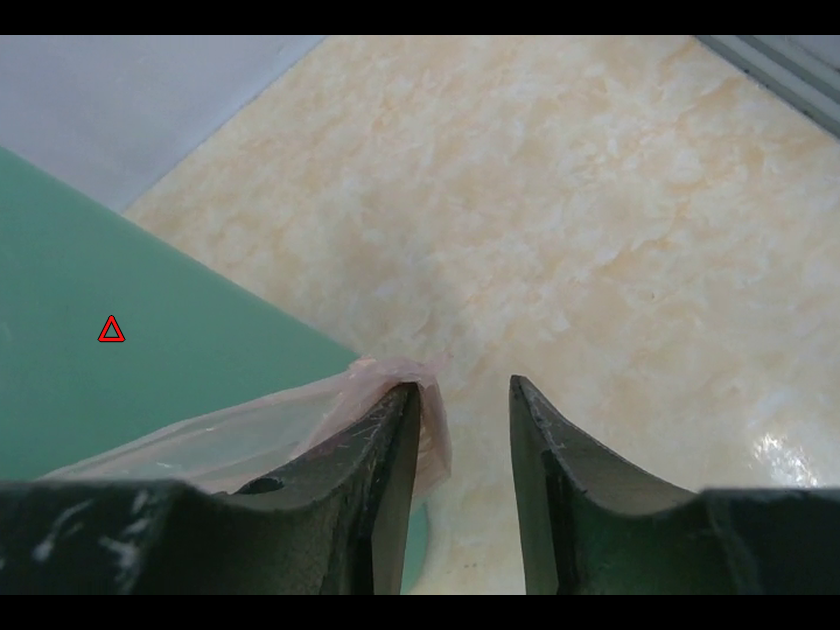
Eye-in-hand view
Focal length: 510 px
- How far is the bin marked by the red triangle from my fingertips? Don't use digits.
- Twelve centimetres.
